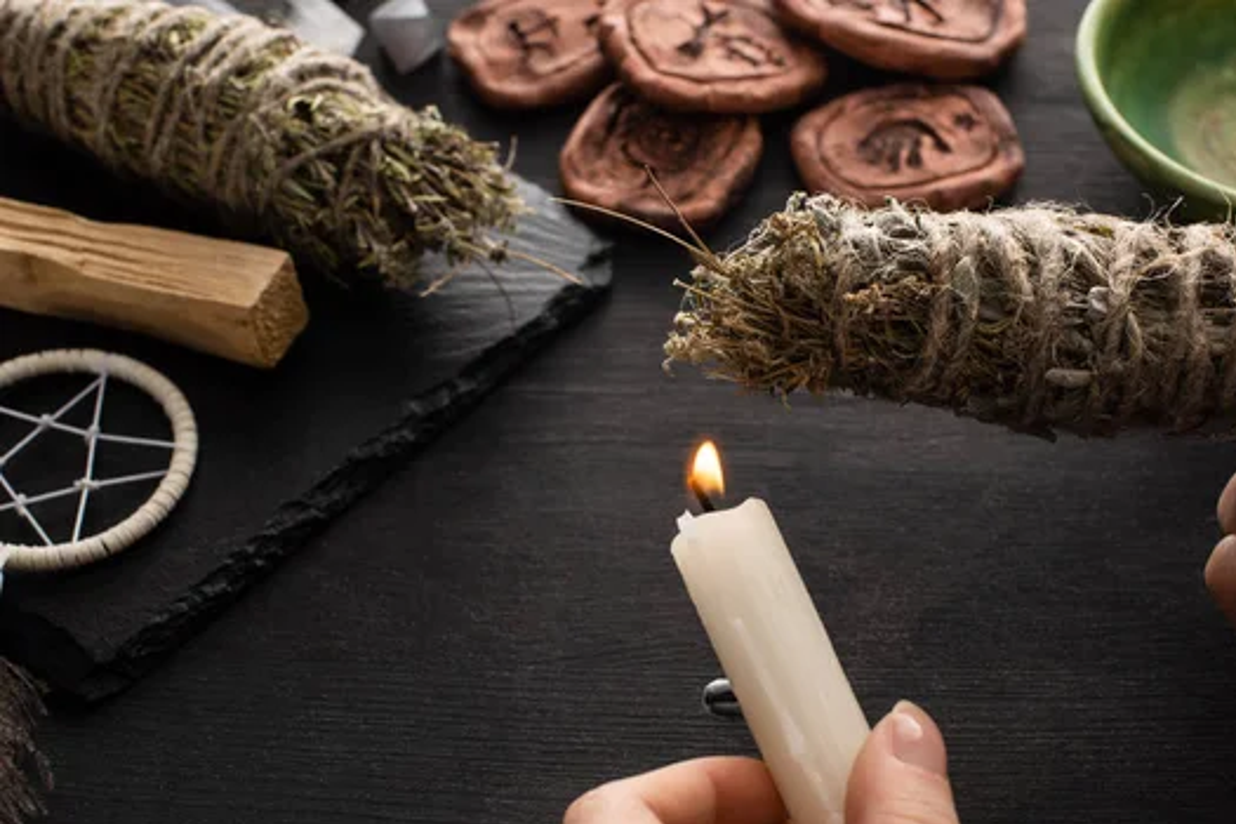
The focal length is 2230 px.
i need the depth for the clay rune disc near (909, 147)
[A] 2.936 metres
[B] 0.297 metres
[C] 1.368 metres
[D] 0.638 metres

[D]

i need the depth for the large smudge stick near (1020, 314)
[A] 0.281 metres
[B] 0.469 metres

[B]

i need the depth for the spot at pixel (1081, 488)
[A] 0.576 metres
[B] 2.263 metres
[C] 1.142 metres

[A]

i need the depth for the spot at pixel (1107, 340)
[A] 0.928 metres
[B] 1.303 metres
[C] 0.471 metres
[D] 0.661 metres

[C]

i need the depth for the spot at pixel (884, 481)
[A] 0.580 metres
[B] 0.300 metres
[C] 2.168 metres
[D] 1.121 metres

[A]

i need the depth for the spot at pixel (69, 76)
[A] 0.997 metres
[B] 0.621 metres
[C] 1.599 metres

[B]

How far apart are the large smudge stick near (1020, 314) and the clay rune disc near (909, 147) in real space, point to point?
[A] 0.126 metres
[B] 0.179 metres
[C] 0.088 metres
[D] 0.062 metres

[B]

